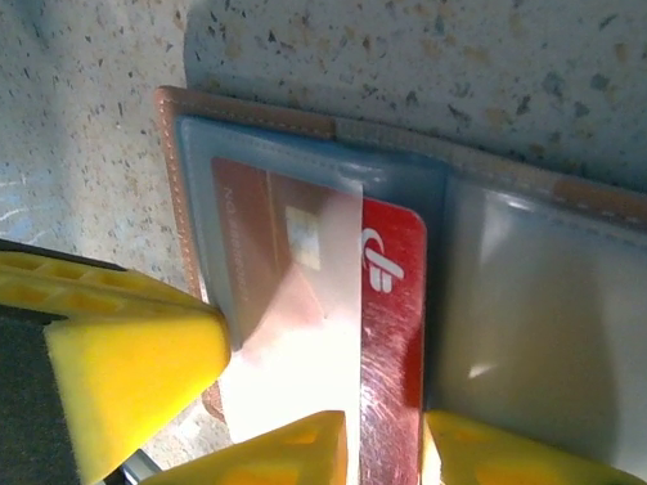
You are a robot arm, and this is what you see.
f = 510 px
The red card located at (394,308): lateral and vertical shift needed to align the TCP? Right: 0.2 cm / up: 2.6 cm.
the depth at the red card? 8.4 cm.
